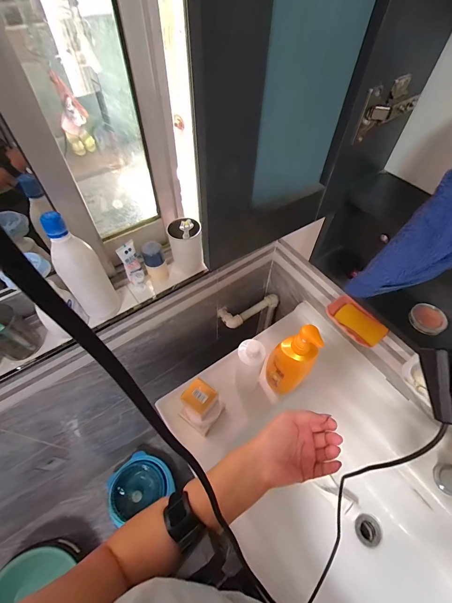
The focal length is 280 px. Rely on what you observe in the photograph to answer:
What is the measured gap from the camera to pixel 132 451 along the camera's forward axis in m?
1.373

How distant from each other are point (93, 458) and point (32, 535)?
48.7 centimetres

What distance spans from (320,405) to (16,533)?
4.635 ft

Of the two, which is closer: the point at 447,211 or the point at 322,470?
the point at 447,211

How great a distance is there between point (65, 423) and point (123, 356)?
28.7 cm

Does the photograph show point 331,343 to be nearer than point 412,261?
No

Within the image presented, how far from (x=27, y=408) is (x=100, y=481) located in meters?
0.912

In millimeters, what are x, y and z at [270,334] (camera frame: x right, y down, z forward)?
(126, 93, 785)

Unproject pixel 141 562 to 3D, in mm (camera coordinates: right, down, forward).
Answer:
(-97, 298, 317)

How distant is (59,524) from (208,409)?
1.265 m

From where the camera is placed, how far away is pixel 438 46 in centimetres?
33.6

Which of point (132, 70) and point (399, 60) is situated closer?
point (399, 60)

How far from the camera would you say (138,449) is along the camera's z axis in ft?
4.529

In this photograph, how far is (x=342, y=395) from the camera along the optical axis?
73.7 cm

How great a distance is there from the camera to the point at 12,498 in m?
0.970

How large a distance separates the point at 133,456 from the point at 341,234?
1322 mm

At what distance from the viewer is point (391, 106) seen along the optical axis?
32.9 cm

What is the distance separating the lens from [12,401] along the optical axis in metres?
0.601

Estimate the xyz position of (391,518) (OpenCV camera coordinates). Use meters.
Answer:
(0.391, 0.513, 0.658)

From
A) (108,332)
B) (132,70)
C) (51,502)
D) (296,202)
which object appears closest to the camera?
(296,202)

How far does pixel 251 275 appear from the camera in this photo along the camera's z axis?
85.8 cm

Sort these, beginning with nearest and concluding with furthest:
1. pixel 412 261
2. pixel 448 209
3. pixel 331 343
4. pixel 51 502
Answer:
pixel 448 209, pixel 412 261, pixel 331 343, pixel 51 502

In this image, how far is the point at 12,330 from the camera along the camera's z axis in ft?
1.674
